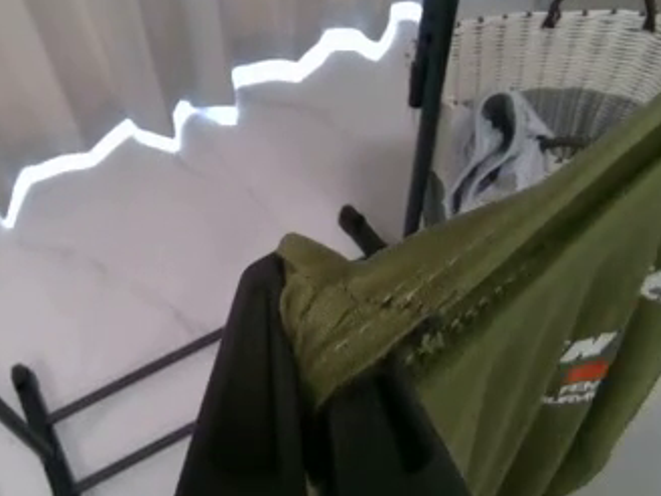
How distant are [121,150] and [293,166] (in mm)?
405

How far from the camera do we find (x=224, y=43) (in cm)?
142.5

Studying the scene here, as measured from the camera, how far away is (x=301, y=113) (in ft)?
5.13

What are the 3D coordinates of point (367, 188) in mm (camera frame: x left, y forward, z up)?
(-74, 1427, 125)

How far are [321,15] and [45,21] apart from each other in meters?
0.68

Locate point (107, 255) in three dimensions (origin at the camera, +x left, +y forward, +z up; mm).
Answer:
(464, 1309, -14)

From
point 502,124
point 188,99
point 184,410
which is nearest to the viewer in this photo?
point 502,124

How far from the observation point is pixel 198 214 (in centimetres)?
137.9

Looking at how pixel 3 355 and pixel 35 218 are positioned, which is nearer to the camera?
pixel 3 355

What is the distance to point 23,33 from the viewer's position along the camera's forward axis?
3.892 feet

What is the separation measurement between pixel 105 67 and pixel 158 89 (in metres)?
0.12

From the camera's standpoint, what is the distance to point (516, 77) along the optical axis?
1105 millimetres

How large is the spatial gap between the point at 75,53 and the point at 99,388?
26.76 inches

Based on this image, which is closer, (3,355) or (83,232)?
(3,355)

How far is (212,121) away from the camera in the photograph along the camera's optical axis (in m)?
1.55

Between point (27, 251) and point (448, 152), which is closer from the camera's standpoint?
point (448, 152)

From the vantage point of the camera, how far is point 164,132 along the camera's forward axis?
4.874ft

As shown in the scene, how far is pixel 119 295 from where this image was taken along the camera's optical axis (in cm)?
125.2

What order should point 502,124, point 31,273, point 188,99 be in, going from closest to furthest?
point 502,124
point 31,273
point 188,99

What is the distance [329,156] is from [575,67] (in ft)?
1.82

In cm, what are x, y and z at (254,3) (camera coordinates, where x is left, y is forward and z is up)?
(17.3, 147.4, 54.6)

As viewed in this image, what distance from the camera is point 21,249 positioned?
4.309ft

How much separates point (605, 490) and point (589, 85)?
632mm
